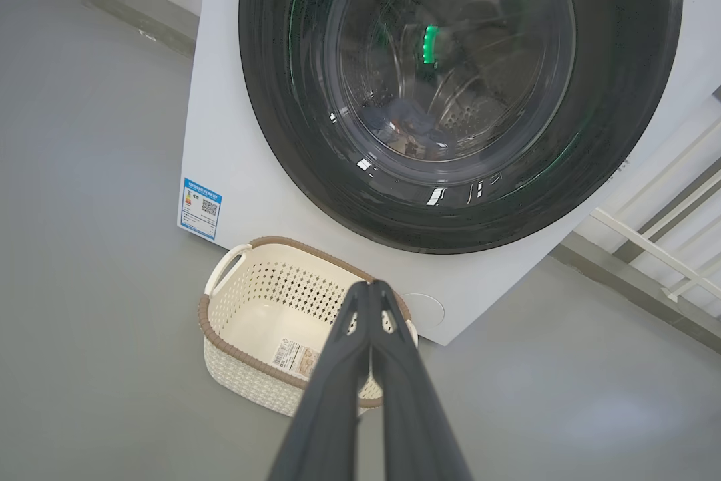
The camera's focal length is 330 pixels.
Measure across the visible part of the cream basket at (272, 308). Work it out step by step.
Physical size ~ 22.7 cm
Opposite edges: (226, 387), (310, 246)
Size in the image = sqrt((310 - 226)**2 + (387 - 246)**2) = 164 px
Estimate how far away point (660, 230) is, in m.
1.372
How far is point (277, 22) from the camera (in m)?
0.353
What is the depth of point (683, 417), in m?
0.931
